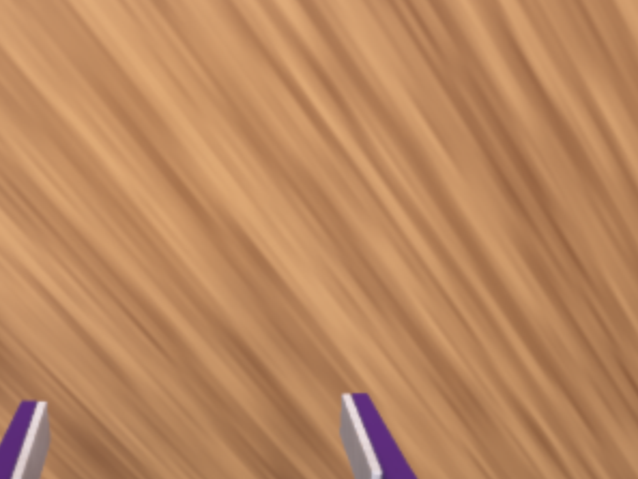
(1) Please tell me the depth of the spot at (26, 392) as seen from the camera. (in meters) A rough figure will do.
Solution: Somewhere near 0.22 m.
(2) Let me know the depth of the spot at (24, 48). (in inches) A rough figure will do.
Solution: The depth is 7 in.
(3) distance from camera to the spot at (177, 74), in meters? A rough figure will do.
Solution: Roughly 0.19 m.
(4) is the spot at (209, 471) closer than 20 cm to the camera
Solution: no
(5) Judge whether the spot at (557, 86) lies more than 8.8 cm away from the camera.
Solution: yes
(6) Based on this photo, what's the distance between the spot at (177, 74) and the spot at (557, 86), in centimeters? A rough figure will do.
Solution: My estimate is 11 cm.
